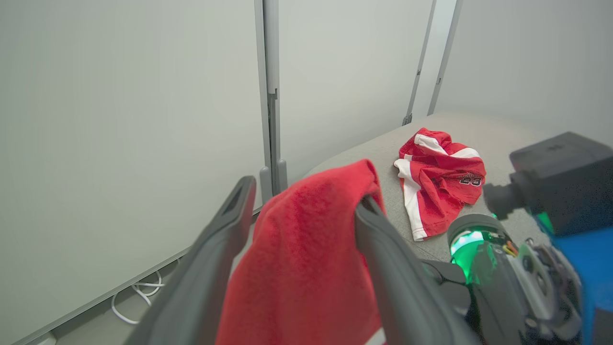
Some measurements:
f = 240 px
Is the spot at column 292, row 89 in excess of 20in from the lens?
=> Yes
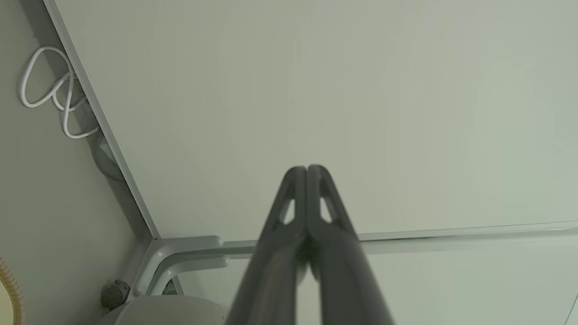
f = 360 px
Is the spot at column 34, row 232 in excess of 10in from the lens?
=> Yes
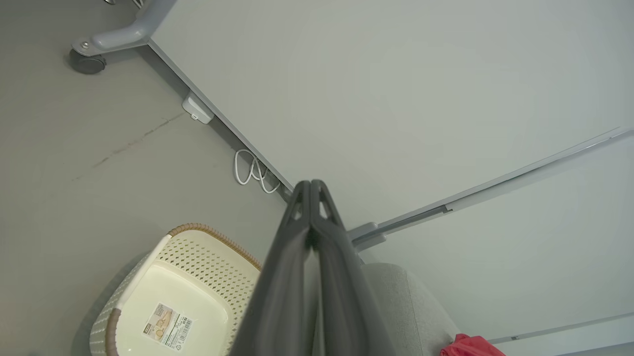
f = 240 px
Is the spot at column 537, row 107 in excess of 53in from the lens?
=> No
